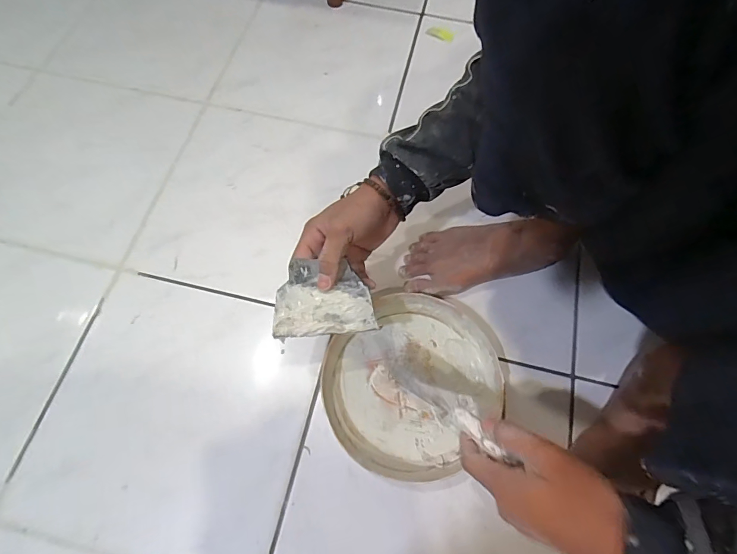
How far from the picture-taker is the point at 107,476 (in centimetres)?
44.4

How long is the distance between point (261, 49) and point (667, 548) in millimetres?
808

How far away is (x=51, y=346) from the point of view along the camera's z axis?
49.8cm

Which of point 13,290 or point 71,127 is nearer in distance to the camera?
point 13,290

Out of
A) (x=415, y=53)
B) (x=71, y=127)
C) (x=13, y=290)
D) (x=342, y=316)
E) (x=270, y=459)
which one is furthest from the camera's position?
(x=415, y=53)

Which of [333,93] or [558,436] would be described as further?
[333,93]

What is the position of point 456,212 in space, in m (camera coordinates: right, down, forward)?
(0.129, -0.095, 0.596)

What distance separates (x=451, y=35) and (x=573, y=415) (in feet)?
2.087

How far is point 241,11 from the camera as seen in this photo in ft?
2.393

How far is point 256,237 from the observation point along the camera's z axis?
568 mm

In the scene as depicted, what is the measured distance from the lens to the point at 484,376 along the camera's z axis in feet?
1.561

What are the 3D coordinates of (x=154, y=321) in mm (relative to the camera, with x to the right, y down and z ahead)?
(-270, 56, 513)

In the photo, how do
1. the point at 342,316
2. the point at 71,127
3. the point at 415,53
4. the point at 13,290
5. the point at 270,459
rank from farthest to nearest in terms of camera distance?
the point at 415,53, the point at 71,127, the point at 13,290, the point at 270,459, the point at 342,316

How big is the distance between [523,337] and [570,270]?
0.110 m

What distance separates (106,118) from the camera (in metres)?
0.631

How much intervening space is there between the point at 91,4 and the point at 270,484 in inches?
34.15

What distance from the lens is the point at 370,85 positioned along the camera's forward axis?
26.65 inches

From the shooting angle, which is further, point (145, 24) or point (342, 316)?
point (145, 24)

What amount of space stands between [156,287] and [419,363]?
1.164ft

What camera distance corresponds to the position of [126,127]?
0.631 m

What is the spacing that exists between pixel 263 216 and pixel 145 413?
0.290m

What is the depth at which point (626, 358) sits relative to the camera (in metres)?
0.499

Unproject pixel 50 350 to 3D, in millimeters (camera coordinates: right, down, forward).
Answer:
(-388, 90, 495)
